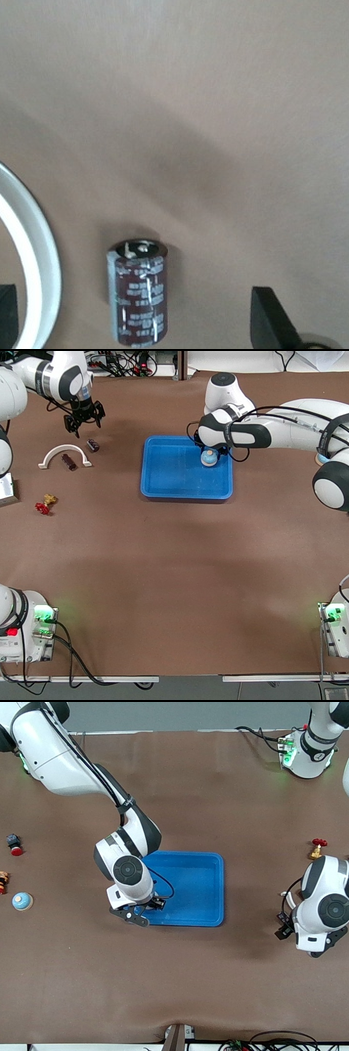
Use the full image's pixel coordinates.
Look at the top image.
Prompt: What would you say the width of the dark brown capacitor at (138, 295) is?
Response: 2.9 centimetres

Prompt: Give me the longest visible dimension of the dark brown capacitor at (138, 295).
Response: 5.3 centimetres

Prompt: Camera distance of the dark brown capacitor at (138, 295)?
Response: 19.1 centimetres

